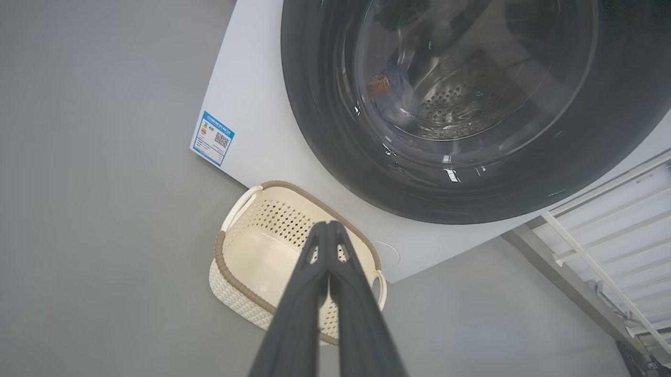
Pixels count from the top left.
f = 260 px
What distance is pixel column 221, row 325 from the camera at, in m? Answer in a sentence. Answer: The distance between the lens and pixel column 221, row 325 is 0.408 meters.
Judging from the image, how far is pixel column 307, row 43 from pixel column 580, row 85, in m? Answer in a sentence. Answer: The Euclidean distance from pixel column 307, row 43 to pixel column 580, row 85 measures 0.338 meters.
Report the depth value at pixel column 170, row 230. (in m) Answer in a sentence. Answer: From the lens, pixel column 170, row 230 is about 0.448 meters away.
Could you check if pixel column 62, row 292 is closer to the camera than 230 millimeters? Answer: Nope.
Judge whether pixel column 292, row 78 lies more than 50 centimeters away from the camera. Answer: Nope.
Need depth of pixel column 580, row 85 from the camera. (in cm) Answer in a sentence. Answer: The estimated depth of pixel column 580, row 85 from the camera is 29.9 centimeters.
